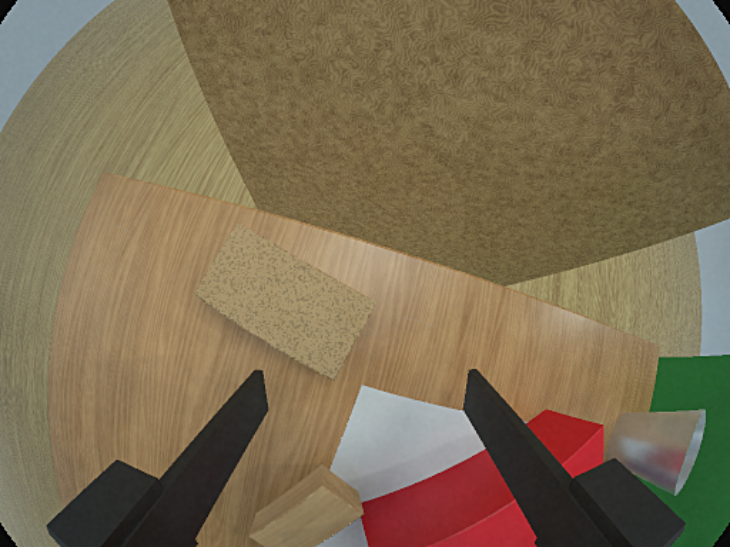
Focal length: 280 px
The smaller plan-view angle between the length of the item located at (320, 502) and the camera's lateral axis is 44°.
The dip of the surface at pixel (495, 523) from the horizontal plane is 1°.
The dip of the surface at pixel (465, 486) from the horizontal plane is 90°.
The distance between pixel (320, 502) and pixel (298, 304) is 4 inches.
